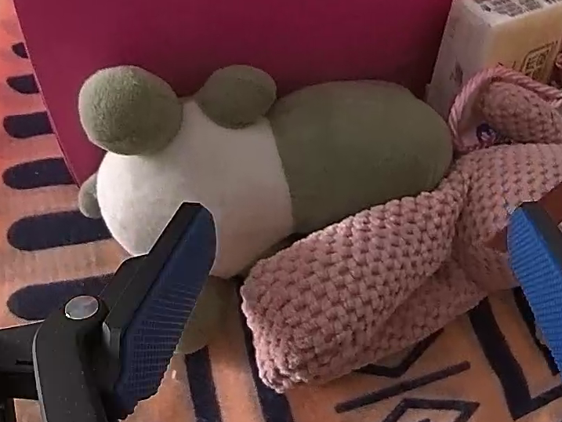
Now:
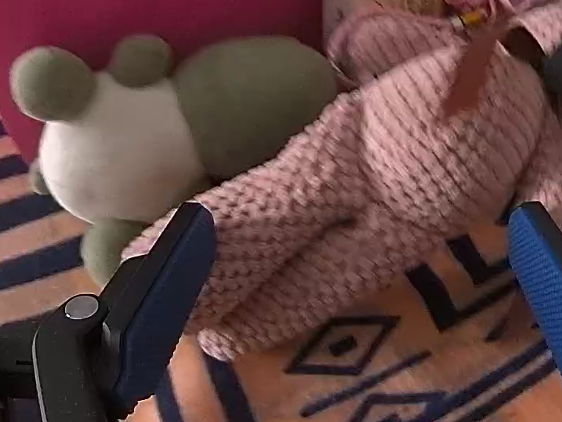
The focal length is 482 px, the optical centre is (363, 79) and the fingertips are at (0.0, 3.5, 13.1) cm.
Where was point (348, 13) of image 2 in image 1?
[469, 72]
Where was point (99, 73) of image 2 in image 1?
[186, 102]
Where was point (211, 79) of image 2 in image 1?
[320, 132]
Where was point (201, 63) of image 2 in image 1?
[308, 110]
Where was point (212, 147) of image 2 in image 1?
[313, 210]
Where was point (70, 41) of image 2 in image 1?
[154, 58]
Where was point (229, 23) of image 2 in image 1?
[335, 61]
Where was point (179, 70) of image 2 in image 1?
[279, 112]
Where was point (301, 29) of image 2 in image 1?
[408, 76]
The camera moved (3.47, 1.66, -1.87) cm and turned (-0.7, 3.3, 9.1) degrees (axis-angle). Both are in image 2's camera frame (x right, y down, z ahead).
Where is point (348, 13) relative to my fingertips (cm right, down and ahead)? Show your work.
In image 1: (469, 72)
Lens distortion: small
With the camera's turn undone = (469, 72) rotated by (0.7, -3.3, -9.1) degrees = (438, 52)
Shift in x = 438 - 348 = 90 px
Pixels from centre = 438 - 363 = 75 px
Depth = (focal length * move right - pixels from centre * move ahead) / shift = (482 * 3.47 - 75 * (-1.87)) / 90 = (1672.54 - (-140.25)) / 90 = 1812.79 / 90 = 20.1 cm
Right of the camera = (x - centre x) * depth / focal length = (348 - 363) * 20.1 / 482 = -0.6 cm
Down from the camera = (y - centre y) * depth / focal length = (13 - 79) * 20.1 / 482 = -2.8 cm
Offset = (right, down, depth) - fingertips = (-0.6, -2.8, 20.1) - (0.0, 3.5, 13.1) = (-0.6, -6.3, 7.0) cm
Between the fingers? no
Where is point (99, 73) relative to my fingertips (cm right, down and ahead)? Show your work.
In image 1: (186, 102)
Lens distortion: too large to triangulate
Depth by eye ≈ 15.6 cm
Right of the camera ≈ -9.5 cm
Down from the camera ≈ -0.2 cm
Offset = (right, down, depth) - fingertips = (-9.5, -0.2, 15.6) - (0.0, 3.5, 13.1) = (-9.5, -3.7, 2.5) cm
Between the fingers? no
